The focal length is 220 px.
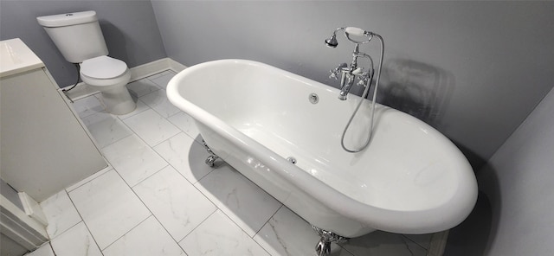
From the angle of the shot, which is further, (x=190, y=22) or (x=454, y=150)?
(x=190, y=22)

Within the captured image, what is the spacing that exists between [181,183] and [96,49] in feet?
4.80

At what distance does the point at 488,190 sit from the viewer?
0.85 meters

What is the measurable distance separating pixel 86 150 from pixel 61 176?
0.19 m

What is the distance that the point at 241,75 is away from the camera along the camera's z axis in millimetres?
1494

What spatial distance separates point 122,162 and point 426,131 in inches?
68.6

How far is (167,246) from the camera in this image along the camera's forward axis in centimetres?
104

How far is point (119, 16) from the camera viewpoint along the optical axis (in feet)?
6.64

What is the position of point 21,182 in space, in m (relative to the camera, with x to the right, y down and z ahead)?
(-1.29, 0.28, 1.11)

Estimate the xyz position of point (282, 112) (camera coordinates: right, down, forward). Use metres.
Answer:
(0.04, -0.11, 1.45)

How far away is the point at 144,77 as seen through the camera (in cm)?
240

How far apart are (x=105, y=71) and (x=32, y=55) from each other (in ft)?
1.95

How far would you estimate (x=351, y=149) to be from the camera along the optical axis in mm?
1223

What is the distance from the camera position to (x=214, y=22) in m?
1.75

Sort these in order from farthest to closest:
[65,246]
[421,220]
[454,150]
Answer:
1. [65,246]
2. [454,150]
3. [421,220]

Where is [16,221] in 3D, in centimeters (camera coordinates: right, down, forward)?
(-113, 41, 95)

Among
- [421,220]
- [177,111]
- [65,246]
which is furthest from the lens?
[177,111]

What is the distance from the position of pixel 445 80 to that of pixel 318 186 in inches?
30.1

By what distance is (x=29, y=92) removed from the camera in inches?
38.7

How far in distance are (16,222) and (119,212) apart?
362 millimetres

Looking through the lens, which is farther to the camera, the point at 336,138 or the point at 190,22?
the point at 190,22

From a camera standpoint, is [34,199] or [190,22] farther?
[190,22]

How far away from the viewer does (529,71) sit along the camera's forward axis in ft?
2.52
